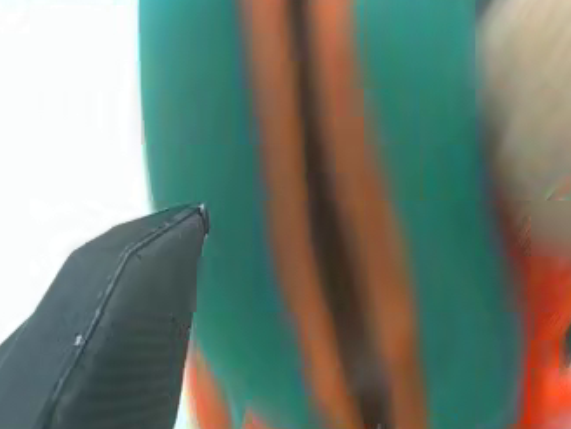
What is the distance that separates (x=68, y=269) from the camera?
0.079m

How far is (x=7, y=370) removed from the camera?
66mm

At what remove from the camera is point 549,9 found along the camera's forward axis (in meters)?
0.130

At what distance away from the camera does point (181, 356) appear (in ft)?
0.314

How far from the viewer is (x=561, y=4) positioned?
0.422 ft

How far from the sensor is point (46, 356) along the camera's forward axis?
2.63 inches

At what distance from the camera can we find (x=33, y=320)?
0.072 meters

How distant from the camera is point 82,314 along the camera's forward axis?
7.1 cm

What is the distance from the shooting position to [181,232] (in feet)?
0.325
